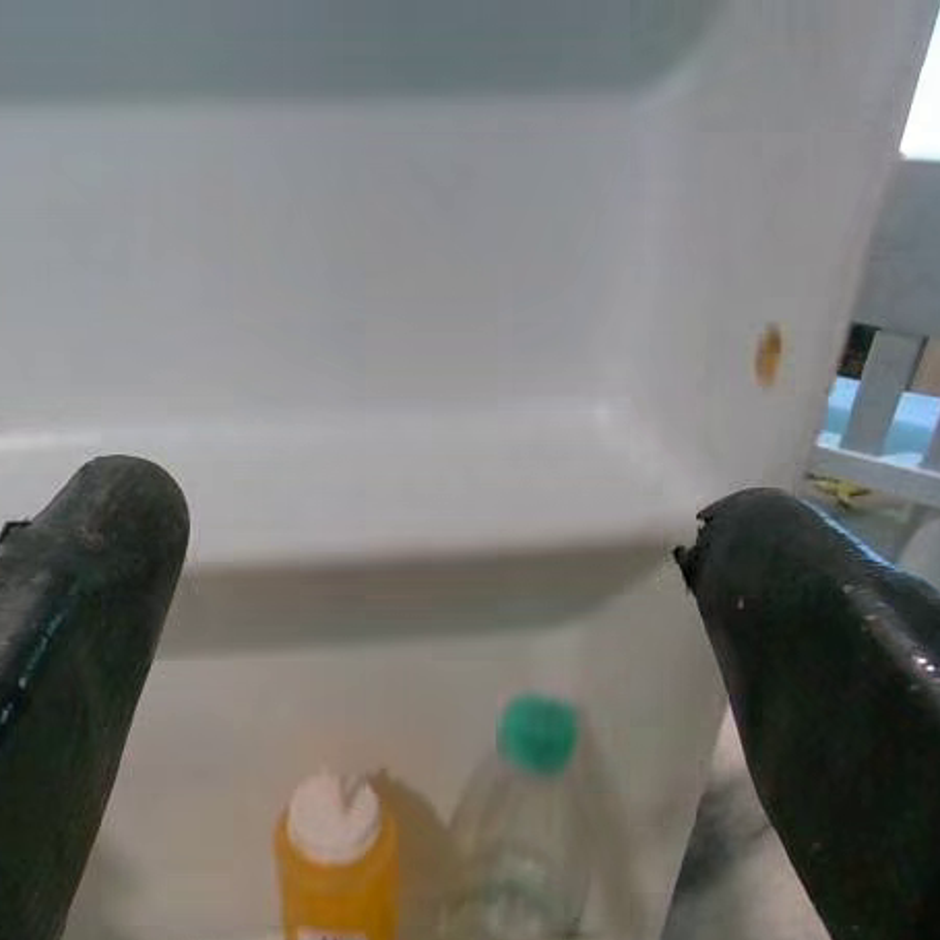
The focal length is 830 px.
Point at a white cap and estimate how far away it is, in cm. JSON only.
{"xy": [335, 817], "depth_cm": 34.2}
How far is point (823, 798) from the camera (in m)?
0.07
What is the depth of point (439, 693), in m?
0.34
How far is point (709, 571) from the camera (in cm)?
9.8
